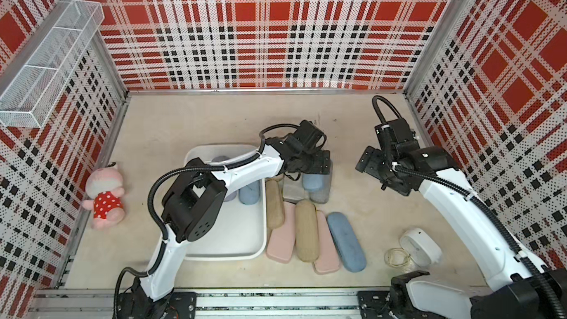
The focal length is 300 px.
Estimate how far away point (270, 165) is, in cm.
63.6
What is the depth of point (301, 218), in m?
0.83
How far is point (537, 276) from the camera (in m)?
0.39
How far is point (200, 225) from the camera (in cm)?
52.6
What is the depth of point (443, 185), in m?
0.49
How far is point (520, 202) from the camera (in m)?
0.76
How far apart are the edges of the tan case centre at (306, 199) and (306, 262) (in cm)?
16.2
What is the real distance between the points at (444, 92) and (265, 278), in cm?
85.8
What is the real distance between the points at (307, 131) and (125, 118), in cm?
76.8
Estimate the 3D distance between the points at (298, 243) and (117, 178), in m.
0.56
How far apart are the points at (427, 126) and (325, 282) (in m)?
0.72
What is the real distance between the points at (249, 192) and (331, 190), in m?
0.26
